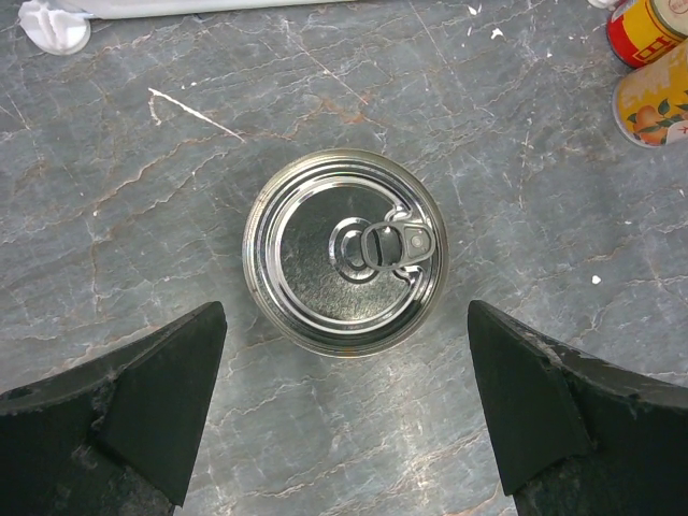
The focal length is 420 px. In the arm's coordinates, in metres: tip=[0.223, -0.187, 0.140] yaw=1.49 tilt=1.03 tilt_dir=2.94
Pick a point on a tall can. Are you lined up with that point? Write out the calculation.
Tall can: pixel (650, 97)
Going straight down, the gripper lands at: (334, 311)
Error right in the image: about 0.242 m
Error up in the image: about 0.150 m
Image right, in the arm's axes = (cos(yaw), sin(yaw)) = (cos(1.49), sin(1.49)) = (0.081, 0.997)
Image up, in the arm's axes = (-sin(yaw), cos(yaw)) = (-0.997, 0.081)
Move = error right * image right + error up * image up = 0.242 * (0.081, 0.997) + 0.150 * (-0.997, 0.081) = (-0.130, 0.253) m
Goal = tip + move = (0.223, -0.187) + (-0.130, 0.253) = (0.093, 0.066) m
Distance to move = sqrt((-0.130)^2 + 0.253^2) = 0.284 m
Lined up (within 0.02 m)? 0.284 >= 0.02, so no
